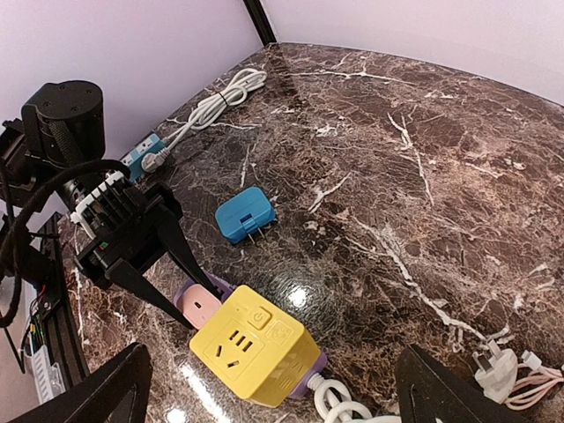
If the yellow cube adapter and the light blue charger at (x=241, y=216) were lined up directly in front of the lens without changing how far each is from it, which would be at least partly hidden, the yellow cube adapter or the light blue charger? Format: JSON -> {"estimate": "the light blue charger"}
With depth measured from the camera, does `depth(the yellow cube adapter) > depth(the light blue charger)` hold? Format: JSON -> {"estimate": "no"}
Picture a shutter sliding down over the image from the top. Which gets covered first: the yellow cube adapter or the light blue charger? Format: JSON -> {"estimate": "the light blue charger"}
